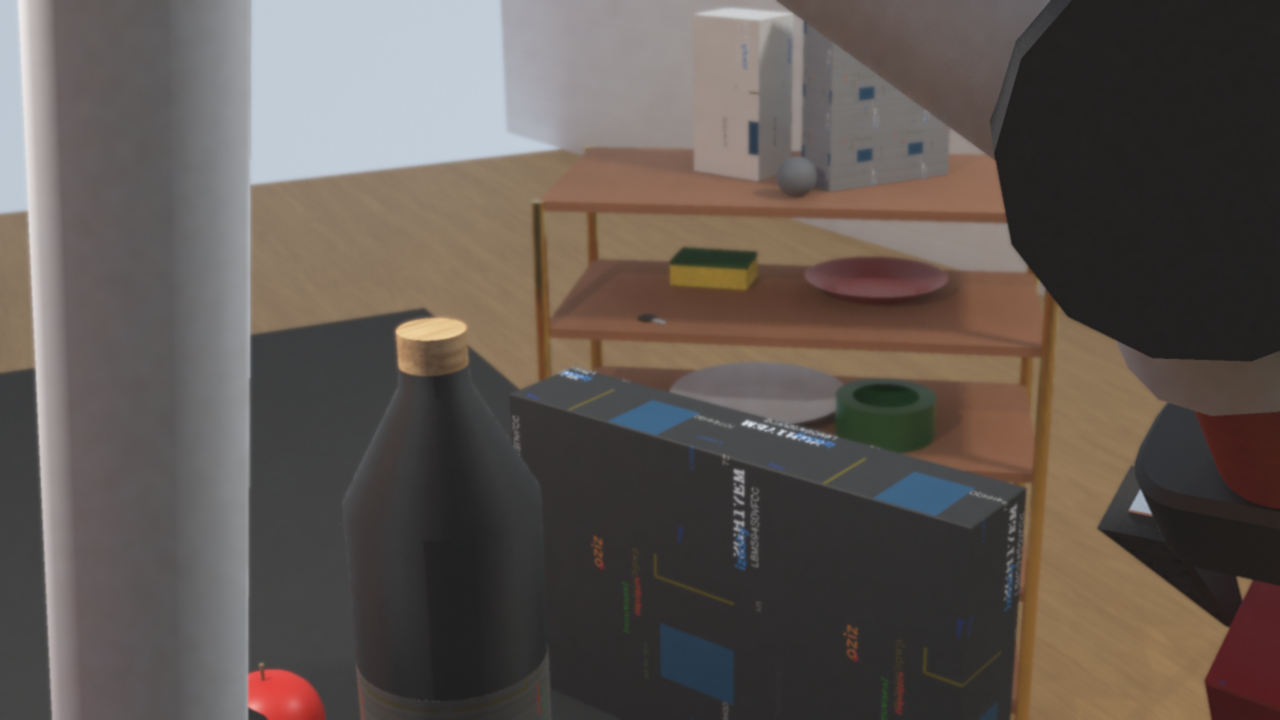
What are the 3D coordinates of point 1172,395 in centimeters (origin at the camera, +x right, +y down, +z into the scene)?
(13.7, 0.9, 40.5)

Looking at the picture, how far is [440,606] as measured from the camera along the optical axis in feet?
2.20

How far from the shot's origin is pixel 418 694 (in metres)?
0.69

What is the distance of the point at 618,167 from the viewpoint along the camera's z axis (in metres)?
1.85

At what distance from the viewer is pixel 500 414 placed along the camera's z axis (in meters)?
1.43

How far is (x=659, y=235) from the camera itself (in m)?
4.35

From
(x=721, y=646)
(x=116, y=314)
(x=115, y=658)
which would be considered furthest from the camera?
(x=721, y=646)

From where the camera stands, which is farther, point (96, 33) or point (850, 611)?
point (850, 611)

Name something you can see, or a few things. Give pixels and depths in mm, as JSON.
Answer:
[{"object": "box", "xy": [763, 564], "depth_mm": 845}]

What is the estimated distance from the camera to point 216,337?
52.6cm

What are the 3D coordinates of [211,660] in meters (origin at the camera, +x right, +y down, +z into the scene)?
(-0.154, 0.108, 0.568)

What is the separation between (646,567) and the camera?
2.960ft

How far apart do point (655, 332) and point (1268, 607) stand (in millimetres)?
1243

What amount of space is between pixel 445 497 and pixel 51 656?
167 millimetres

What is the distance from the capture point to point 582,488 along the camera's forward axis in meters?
0.92

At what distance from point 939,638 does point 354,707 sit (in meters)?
0.38

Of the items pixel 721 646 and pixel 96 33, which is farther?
pixel 721 646

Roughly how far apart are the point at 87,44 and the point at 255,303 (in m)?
3.43
